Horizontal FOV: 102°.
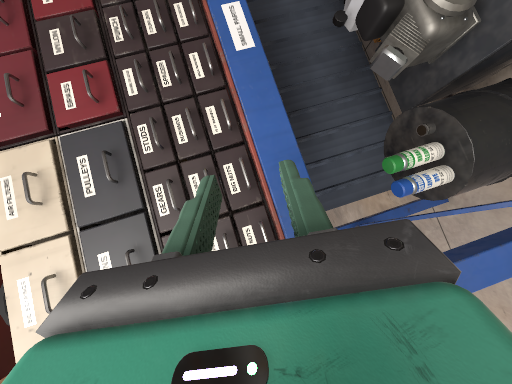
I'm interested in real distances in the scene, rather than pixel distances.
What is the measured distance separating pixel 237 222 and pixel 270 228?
7.9 centimetres

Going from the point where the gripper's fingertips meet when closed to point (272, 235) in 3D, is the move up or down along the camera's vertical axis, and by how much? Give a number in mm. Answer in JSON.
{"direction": "down", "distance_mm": 111}

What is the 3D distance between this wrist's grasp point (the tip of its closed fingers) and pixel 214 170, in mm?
361

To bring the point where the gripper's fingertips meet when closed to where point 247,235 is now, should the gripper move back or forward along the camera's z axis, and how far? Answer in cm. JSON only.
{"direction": "forward", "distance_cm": 32.7}

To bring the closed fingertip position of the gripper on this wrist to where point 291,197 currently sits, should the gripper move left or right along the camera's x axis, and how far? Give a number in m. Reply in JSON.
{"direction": "right", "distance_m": 0.023}

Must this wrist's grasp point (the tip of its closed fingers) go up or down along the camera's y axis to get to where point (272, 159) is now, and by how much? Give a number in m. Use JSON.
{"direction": "up", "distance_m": 0.068}

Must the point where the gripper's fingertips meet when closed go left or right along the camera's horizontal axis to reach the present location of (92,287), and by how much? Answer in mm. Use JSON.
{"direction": "left", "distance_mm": 47}

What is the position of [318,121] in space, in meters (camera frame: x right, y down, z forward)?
(0.519, -0.586, 1.717)

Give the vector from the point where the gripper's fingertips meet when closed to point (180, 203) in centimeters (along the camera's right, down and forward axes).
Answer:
(-17.2, 3.6, 33.1)

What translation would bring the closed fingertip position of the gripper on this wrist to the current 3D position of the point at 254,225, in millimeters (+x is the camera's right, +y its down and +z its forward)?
(1, 88, 331)

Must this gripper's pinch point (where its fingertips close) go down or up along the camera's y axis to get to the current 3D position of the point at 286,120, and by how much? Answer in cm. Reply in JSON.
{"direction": "up", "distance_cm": 16.6}

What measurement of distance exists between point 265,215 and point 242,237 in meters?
0.074

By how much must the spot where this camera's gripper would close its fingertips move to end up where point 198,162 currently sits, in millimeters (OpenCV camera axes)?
(-134, -62, 347)

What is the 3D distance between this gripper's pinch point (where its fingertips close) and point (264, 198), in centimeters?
35.5

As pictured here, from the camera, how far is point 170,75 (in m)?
0.528

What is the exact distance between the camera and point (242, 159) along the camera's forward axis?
0.505 m

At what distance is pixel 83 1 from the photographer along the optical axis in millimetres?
546

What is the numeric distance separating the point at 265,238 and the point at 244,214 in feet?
0.251

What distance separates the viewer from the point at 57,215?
0.467 m

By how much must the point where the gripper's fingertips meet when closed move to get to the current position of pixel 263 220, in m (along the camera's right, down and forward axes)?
(0.023, 0.076, 0.334)
